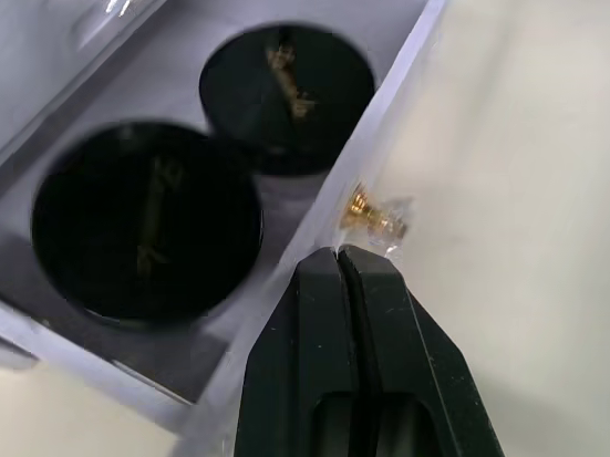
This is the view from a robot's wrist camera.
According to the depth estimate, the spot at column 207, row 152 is 11 cm from the camera.
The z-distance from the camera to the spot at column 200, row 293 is 10 cm.
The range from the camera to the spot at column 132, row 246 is 10 cm.
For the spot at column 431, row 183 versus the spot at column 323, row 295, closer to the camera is the spot at column 323, row 295.
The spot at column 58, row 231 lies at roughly 10 cm from the camera.
